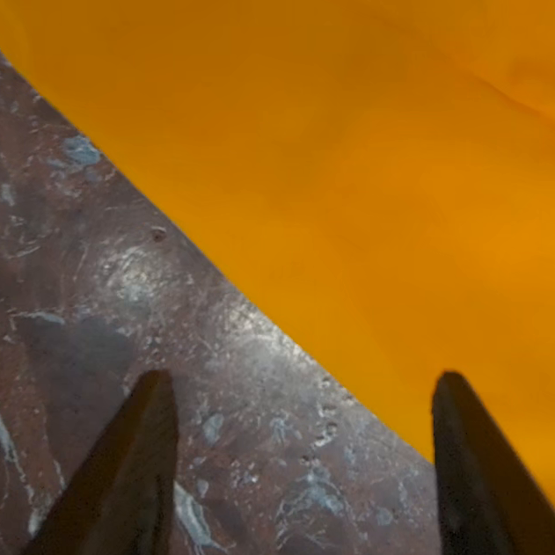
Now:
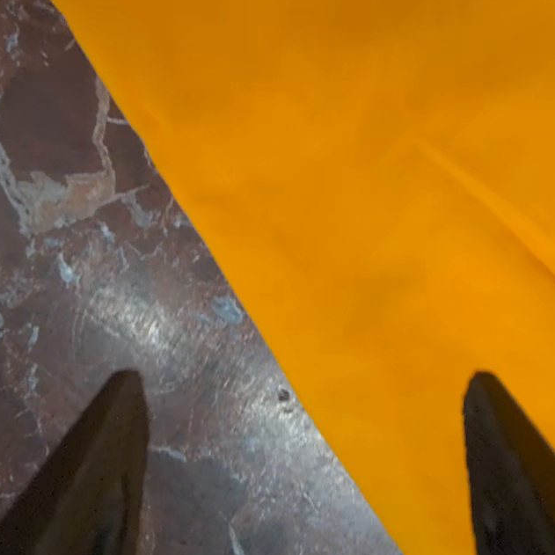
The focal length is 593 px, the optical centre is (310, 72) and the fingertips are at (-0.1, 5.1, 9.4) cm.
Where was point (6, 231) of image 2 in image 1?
out of view
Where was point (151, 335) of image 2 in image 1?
[1, 192]
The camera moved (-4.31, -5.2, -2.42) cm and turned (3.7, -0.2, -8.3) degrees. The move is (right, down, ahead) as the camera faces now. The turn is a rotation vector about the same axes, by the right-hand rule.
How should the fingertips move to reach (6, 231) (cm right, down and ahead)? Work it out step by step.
Same point in image 1: out of view, so can't triangulate
Depth by eye ≈ 20.2 cm
Right of the camera ≈ -10.4 cm
Down from the camera ≈ 5.1 cm
From the fingertips = (right, down, depth) − fingertips = (-10.4, 5.1, 20.2) − (-0.1, 5.1, 9.4) = (-10.3, 0.0, 10.8) cm
Between the fingers? no
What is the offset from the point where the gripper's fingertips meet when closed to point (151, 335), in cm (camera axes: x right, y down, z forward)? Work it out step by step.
Same point in image 1: (1, 192)
Lens distortion: small
With the camera's turn undone = (1, 192) rotated by (-3.7, 0.2, 8.3) degrees = (-17, 185)
Disparity in x = -17 − 151 = -168 px
Pixels from centre = -17 − 310 = -327 px
Depth = (focal length × move right − pixels from centre × move ahead) ÷ disparity = (593 × (-4.31) − (-327) × (-2.42)) ÷ (-168) = (-2555.83 − 791.34) ÷ (-168) = -3347.17 ÷ (-168) = 19.9 cm
Right of the camera ≈ -5.4 cm
Down from the camera ≈ 8.3 cm
From the fingertips = (right, down, depth) − fingertips = (-5.4, 8.3, 19.9) − (-0.1, 5.1, 9.4) = (-5.3, 3.2, 10.5) cm
Between the fingers? no
